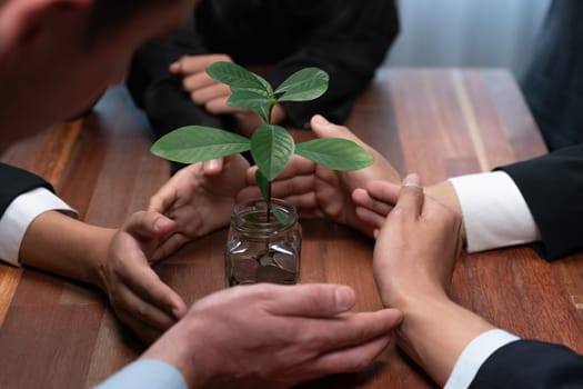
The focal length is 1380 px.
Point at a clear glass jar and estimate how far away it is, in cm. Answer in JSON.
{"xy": [263, 245], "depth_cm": 131.4}
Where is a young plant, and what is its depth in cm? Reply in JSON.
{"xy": [264, 136], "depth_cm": 122.4}
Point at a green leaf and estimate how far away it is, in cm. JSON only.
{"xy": [199, 145], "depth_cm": 126.5}
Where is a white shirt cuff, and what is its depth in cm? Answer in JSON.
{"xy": [493, 211], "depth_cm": 146.2}
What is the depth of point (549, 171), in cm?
148.2
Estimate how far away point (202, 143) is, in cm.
126.7
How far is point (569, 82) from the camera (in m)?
1.954
